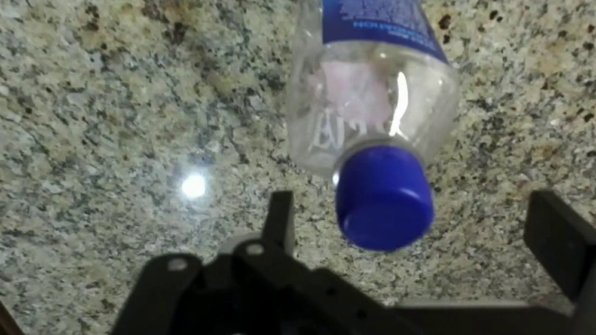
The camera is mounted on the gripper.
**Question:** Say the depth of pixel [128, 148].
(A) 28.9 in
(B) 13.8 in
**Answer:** (B)

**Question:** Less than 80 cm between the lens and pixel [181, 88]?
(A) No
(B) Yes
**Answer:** (B)

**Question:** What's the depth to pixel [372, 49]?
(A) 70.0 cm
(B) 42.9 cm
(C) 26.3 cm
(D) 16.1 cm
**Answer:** (D)

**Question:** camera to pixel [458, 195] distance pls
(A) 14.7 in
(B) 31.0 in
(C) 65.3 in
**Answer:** (A)

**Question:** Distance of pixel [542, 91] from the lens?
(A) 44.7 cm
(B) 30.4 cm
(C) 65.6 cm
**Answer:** (B)

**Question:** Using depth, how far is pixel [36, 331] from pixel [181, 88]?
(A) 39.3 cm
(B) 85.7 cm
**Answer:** (A)

